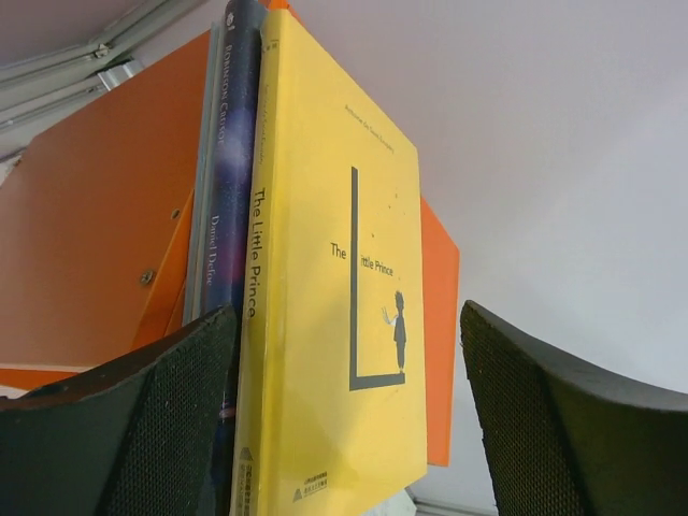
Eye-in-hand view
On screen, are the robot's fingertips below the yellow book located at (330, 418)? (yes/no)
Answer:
No
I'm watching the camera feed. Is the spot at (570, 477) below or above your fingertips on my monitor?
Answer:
Below
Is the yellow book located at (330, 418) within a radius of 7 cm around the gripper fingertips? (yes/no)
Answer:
Yes
